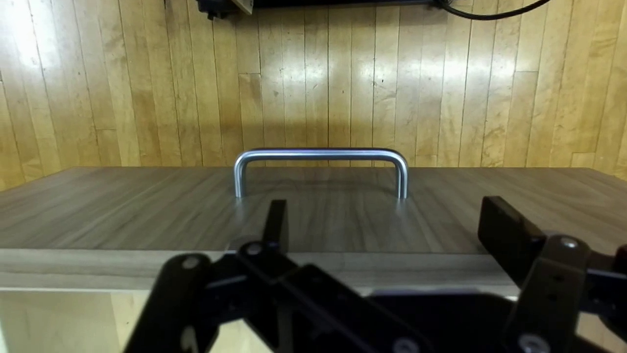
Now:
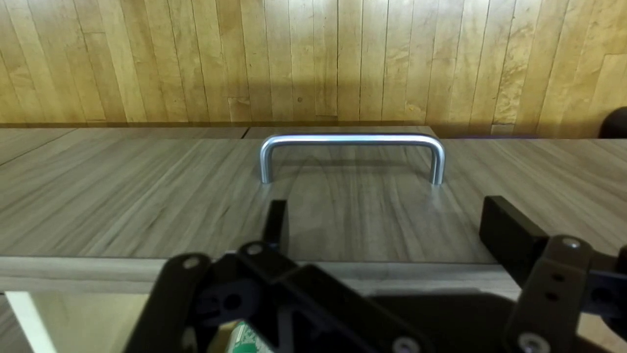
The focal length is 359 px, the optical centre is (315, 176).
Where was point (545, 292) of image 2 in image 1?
on the gripper
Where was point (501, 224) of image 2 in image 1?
on the gripper
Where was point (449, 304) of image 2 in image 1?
on the gripper
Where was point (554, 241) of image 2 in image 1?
on the gripper
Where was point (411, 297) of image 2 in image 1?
on the gripper
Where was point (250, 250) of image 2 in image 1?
on the gripper
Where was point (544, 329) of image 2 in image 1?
on the gripper
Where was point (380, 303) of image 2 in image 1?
on the gripper
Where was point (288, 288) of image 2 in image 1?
on the gripper
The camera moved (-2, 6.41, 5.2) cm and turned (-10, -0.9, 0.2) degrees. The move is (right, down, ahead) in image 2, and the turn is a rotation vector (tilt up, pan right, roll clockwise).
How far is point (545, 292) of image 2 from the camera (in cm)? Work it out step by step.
In image 1: it moves with the camera, so can't triangulate
Depth ≈ 8.8 cm
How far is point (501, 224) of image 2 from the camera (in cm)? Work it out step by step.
In image 1: it moves with the camera, so can't triangulate
Depth ≈ 14.4 cm
